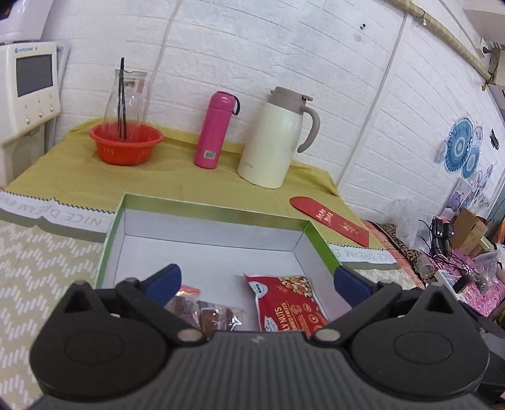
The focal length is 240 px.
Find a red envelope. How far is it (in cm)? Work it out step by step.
Location: (330, 221)
Edge pixels: (292, 197), (369, 241)
Size in the image = sqrt((369 - 292)^2 + (241 - 197)^2) = 89 px
Actual size: about 23.1 cm
Distance = focal length * actual size / size in the image = 240 * 23.1 / 89 = 62.3 cm
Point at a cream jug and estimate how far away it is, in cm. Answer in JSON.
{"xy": [275, 139], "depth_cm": 56.0}
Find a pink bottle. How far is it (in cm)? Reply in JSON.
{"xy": [213, 129], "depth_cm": 54.9}
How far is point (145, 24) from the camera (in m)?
0.41
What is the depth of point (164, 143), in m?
0.59
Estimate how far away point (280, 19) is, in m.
0.48
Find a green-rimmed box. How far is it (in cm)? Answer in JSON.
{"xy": [215, 211], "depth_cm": 31.2}
